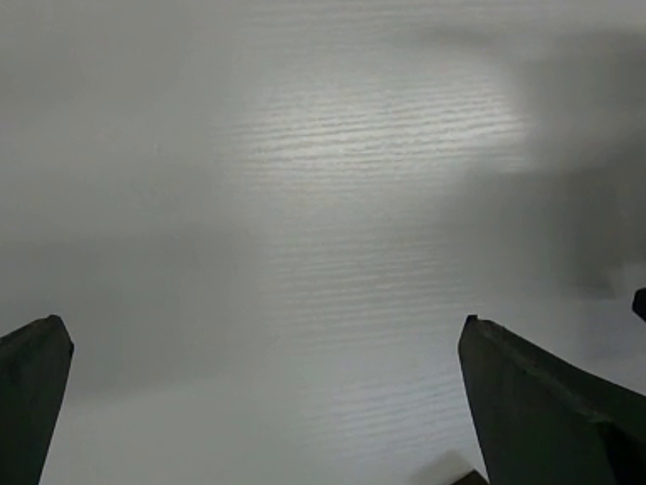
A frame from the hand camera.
(1) What is the Euclidean distance between the spot at pixel (x=515, y=19) and the spot at pixel (x=584, y=231) in centimetres?
Solution: 10.8
(2) What is the Euclidean distance between the spot at pixel (x=313, y=49) and the spot at pixel (x=133, y=341) in centimetres?
Solution: 15.0
(3) What is the Euclidean distance between the spot at pixel (x=404, y=359) and the spot at pixel (x=313, y=416) in centimetres?
Solution: 5.2
(4) How far back from the lens is the spot at pixel (x=404, y=359) in centimetres?
Solution: 32.0
(5) If I'm looking through this camera, how far away is the spot at pixel (x=313, y=416) in centimetres?
Solution: 31.3
(6) Compute the depth of the spot at pixel (x=313, y=49) in camera coordinates. Use centimetres.
Solution: 28.6
(7) i need the depth for the spot at pixel (x=133, y=341)
Use centimetres.
Solution: 28.7
(8) The spot at pixel (x=244, y=325) — depth in centimetres?
Solution: 29.8
